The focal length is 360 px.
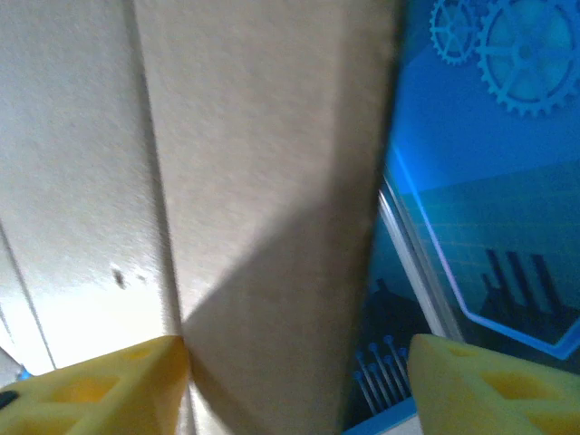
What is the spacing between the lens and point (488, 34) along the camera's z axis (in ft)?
1.187

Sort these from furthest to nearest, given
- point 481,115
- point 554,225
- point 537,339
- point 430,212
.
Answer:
point 430,212 → point 537,339 → point 481,115 → point 554,225

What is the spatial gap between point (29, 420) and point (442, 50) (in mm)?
503

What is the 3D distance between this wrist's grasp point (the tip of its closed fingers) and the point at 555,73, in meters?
0.364

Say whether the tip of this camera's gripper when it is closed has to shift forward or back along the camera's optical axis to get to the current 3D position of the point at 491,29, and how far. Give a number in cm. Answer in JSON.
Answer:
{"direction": "forward", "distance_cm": 26.4}

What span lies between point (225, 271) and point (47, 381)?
4.0 centimetres

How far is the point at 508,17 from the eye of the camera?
33.3 cm

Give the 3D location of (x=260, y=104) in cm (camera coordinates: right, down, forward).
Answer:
(-0.5, -2.1, 6.3)

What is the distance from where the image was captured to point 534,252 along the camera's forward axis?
43.3 cm

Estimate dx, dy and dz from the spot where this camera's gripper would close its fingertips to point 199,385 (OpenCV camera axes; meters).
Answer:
(-0.026, 0.010, 0.002)

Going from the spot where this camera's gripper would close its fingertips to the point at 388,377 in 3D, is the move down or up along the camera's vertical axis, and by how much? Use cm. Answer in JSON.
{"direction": "down", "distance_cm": 29.8}

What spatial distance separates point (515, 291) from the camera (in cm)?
49.9

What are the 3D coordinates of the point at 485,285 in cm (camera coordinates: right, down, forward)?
(31.2, 10.3, 56.7)

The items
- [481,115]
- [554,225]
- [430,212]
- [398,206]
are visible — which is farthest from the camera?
[398,206]

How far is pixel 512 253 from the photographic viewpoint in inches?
18.53

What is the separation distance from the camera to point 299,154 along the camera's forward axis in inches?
2.46

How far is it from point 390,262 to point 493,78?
17.40 inches

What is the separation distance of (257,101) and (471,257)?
0.595m

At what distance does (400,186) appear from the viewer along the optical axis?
0.703 meters

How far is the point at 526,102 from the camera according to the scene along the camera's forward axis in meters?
0.356

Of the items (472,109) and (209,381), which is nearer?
(209,381)

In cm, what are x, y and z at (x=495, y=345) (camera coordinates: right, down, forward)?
(35.8, 21.9, 61.7)

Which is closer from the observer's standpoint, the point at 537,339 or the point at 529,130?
the point at 529,130

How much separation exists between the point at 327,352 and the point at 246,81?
0.186 feet

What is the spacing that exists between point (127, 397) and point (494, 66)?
1.446 ft

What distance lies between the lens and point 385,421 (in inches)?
28.29

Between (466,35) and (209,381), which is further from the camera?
(466,35)
